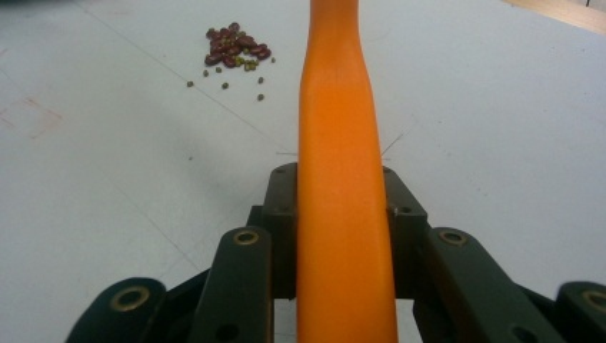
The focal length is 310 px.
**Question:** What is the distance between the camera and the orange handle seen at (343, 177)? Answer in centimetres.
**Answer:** Around 8.3 centimetres

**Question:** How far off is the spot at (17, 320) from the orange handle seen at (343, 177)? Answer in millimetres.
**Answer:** Around 182 millimetres

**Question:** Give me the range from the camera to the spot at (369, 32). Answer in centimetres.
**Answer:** Around 29.2 centimetres

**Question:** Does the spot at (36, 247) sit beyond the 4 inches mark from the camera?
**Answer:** Yes

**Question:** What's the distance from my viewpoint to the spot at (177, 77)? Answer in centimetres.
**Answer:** Around 25.2 centimetres

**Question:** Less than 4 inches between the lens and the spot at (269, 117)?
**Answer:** No

